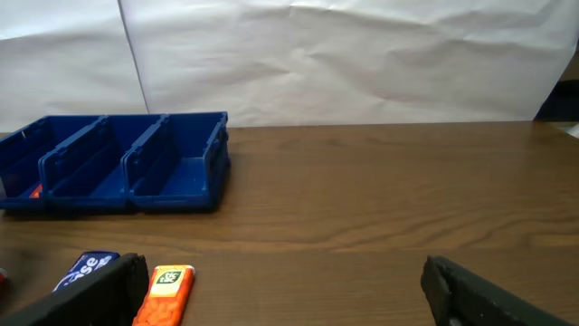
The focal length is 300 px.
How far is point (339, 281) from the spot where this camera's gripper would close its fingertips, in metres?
0.21

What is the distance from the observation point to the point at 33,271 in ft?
0.99

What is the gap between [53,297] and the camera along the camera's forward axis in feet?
0.21

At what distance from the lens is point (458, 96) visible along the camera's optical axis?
1.954ft

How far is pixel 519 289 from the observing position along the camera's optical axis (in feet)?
0.91

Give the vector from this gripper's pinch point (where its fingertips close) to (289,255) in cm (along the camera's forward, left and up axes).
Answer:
(21.7, -0.1, -6.5)

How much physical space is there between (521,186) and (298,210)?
1.070ft

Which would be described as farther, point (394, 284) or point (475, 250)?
point (475, 250)

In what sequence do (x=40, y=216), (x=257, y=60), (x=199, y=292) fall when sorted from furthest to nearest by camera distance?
1. (x=257, y=60)
2. (x=40, y=216)
3. (x=199, y=292)

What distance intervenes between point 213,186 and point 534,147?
55.6 cm

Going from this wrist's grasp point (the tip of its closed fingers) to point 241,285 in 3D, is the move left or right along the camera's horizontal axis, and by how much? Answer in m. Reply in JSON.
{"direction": "left", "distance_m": 0.045}

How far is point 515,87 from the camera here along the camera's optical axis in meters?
0.59

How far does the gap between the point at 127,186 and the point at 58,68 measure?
1.301 ft

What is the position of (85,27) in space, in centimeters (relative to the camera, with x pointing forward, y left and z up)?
(53.2, 36.6, 25.0)

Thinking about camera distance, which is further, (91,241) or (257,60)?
(257,60)

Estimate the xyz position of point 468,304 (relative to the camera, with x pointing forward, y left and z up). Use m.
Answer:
(0.076, -0.047, -0.036)

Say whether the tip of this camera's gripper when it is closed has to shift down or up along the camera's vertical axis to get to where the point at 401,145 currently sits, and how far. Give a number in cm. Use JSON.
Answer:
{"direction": "up", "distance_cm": 6.8}

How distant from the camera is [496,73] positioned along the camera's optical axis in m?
0.57

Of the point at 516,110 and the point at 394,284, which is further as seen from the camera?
the point at 516,110

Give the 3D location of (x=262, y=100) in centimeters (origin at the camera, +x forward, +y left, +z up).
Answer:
(59.3, 5.0, 13.0)

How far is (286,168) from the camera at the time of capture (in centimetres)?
47.3

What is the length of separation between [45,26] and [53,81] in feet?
0.33

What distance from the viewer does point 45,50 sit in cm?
55.0

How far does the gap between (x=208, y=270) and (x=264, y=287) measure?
0.06m

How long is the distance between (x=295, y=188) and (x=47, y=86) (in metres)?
0.54

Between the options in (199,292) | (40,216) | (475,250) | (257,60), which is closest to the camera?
(199,292)

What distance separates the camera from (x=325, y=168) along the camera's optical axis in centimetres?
47.1
